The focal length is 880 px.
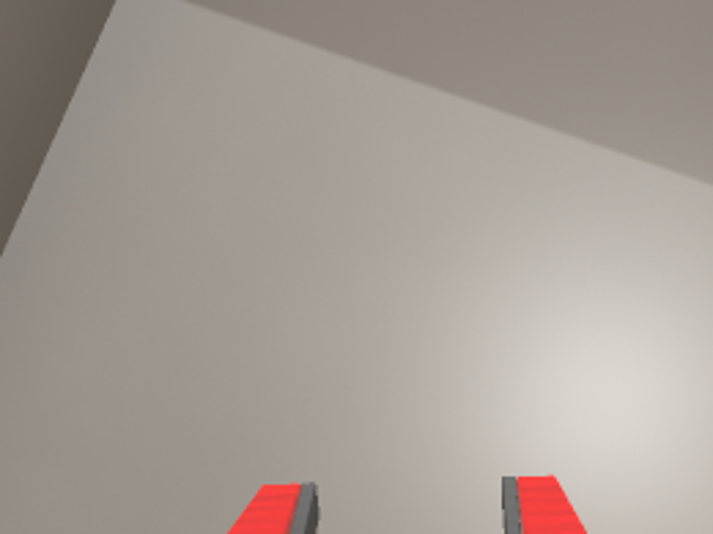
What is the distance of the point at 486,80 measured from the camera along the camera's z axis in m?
0.19

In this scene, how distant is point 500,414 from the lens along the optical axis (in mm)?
179

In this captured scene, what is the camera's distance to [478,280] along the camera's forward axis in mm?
185

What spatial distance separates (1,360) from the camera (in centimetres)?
21.9

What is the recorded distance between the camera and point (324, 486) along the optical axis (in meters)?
0.19

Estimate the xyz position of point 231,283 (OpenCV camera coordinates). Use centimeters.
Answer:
(-2.7, 0.4, 20.3)

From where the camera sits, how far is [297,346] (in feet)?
0.64

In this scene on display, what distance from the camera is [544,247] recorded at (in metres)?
0.18

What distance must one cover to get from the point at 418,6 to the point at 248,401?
3.75 inches

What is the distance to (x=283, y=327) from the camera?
0.20 m

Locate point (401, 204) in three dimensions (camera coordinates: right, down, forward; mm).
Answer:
(10, -14, 193)
